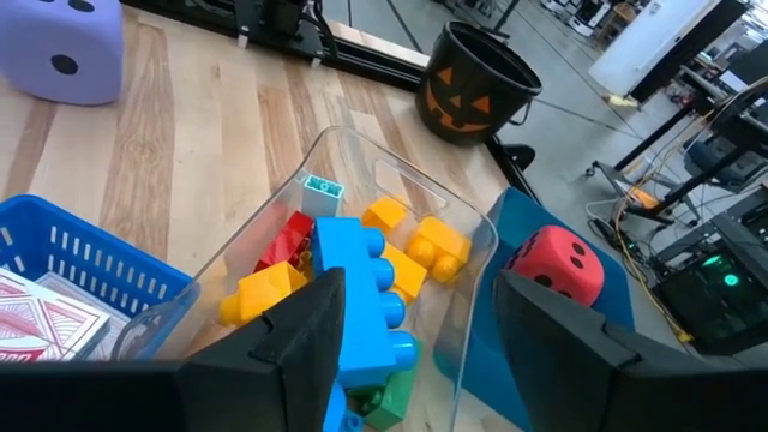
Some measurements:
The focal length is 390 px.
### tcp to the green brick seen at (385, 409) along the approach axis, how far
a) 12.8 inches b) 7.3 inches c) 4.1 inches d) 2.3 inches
c

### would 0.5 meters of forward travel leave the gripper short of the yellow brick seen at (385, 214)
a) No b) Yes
a

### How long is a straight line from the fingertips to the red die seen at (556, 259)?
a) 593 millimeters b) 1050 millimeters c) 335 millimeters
c

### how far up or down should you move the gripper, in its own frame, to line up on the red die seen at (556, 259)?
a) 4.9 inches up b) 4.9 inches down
b

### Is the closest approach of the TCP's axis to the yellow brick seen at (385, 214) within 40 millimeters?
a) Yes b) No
b

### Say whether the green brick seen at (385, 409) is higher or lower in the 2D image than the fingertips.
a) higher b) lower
b

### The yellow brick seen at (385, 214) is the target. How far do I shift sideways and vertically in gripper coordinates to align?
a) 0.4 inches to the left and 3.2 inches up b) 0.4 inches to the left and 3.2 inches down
b

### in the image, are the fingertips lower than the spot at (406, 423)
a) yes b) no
b

